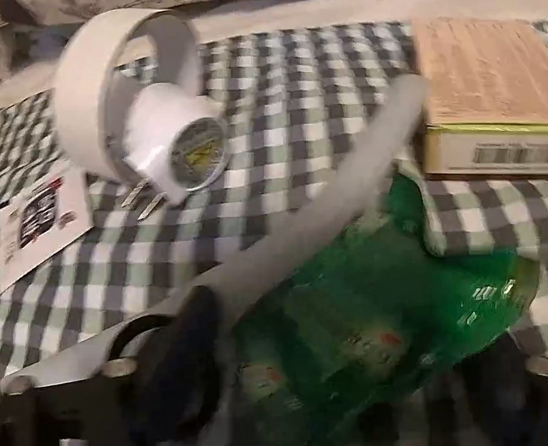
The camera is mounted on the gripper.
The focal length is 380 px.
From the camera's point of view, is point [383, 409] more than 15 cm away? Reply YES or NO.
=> NO
